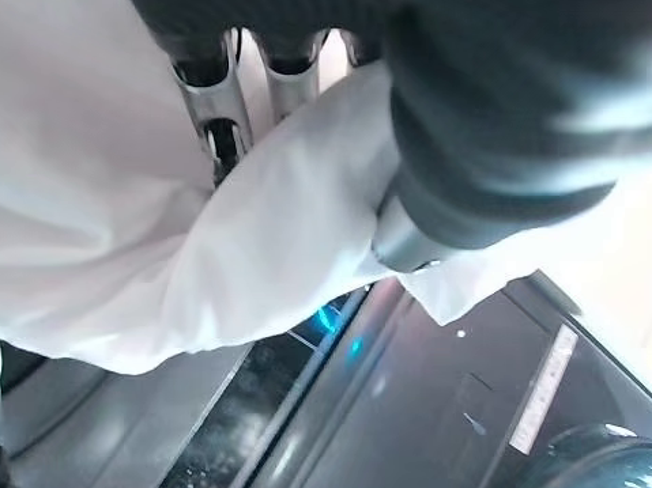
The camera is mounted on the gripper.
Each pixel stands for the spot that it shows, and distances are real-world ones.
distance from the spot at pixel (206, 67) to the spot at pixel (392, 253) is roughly six centimetres
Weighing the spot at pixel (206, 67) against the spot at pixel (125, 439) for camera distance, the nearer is the spot at pixel (206, 67).
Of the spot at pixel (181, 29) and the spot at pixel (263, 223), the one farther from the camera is the spot at pixel (263, 223).
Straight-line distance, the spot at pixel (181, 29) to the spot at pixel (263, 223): four centimetres.
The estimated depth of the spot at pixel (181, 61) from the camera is ten centimetres.
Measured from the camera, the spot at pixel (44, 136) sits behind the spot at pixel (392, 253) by three centimetres.
